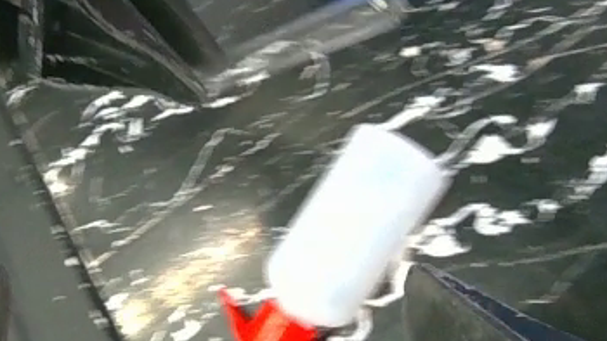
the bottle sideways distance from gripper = Right: 7.7 centimeters
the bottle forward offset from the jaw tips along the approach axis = 13.7 centimeters
